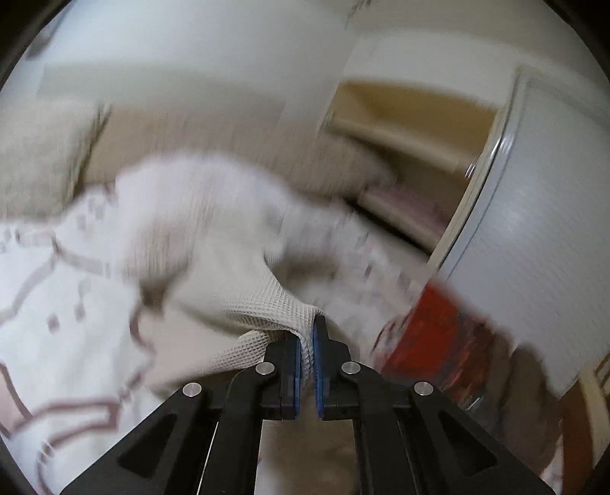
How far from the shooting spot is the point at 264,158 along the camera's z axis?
67.3 centimetres

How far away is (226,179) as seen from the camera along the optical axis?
0.303m

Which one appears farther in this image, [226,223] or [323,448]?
[226,223]

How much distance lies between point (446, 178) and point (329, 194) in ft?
1.650

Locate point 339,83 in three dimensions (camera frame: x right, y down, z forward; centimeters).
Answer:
(15.9, -89.1, 92.1)

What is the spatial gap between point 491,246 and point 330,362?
0.744m

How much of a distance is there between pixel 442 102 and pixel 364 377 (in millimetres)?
992

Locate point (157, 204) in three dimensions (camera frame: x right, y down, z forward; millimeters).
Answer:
(-177, -68, 232)

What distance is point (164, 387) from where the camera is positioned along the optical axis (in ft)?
0.470

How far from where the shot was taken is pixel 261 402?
6.4 centimetres

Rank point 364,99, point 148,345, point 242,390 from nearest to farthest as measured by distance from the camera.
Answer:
point 242,390
point 148,345
point 364,99

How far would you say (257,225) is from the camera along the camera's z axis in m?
0.263

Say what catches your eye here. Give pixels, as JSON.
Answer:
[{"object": "cream waffle-knit garment", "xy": [229, 274]}]

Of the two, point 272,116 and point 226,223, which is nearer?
point 226,223

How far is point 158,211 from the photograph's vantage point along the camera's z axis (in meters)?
0.224

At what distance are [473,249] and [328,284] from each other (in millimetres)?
528

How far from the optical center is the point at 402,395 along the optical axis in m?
0.064

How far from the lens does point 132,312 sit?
0.725 feet
